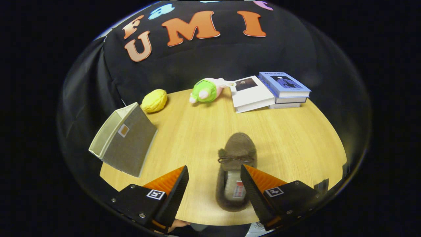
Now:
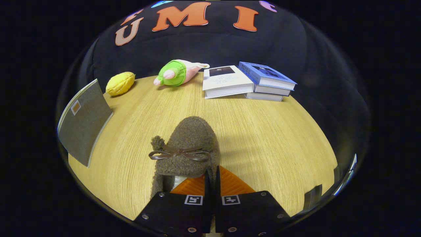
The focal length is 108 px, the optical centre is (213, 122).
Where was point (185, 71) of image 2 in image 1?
[216, 89]
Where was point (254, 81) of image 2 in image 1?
[275, 94]
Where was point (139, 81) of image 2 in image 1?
[171, 97]
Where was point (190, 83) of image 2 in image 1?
[220, 98]
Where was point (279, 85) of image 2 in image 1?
[296, 95]
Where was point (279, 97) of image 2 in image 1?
[297, 104]
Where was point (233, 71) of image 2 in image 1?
[255, 83]
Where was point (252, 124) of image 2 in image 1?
[275, 132]
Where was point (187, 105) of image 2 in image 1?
[224, 120]
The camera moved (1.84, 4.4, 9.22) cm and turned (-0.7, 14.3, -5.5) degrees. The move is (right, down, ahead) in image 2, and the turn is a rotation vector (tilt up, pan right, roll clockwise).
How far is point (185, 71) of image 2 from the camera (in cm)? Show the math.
Same point in image 1: (216, 89)
Lens distortion: too large to triangulate
Estimated depth ≈ 35.4 cm
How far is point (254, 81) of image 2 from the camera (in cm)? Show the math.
Same point in image 1: (275, 94)
Lens distortion: too large to triangulate
Estimated depth ≈ 31.3 cm
